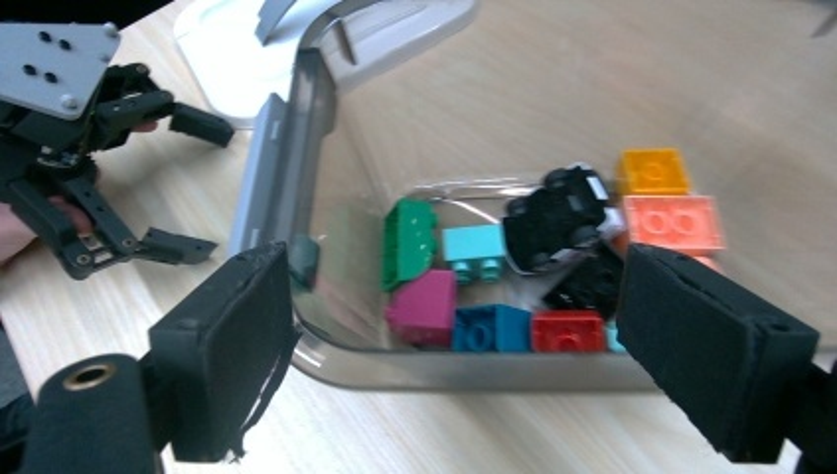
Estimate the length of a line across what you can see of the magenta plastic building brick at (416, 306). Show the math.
Physical span ~ 3.3 cm
Endpoints: (390, 304), (455, 309)
Apparent span = sqrt((455 - 390)**2 + (309 - 304)**2) = 65 px
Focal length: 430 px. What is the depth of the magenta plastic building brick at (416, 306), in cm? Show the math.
Depth = focal length * physical span / apparent span = 430 * 3.3 / 65 = 21.8 cm
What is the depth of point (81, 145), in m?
0.231
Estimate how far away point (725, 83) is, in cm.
21.4
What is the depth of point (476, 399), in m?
0.229
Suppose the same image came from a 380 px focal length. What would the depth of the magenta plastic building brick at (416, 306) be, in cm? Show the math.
Depth = focal length * physical span / apparent span = 380 * 3.3 / 65 = 19.3 cm
